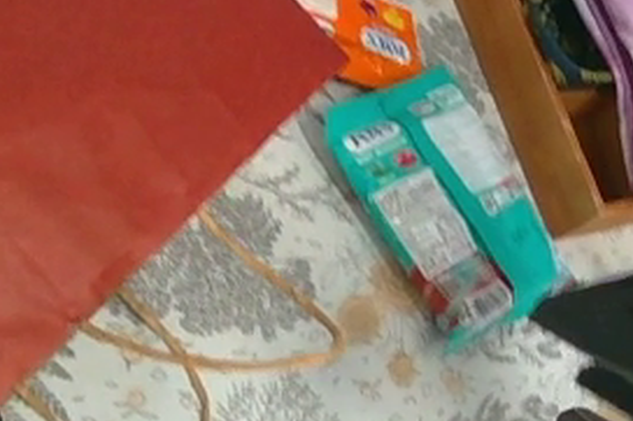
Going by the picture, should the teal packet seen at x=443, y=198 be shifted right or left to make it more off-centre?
right
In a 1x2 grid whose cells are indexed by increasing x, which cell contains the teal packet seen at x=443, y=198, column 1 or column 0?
column 1
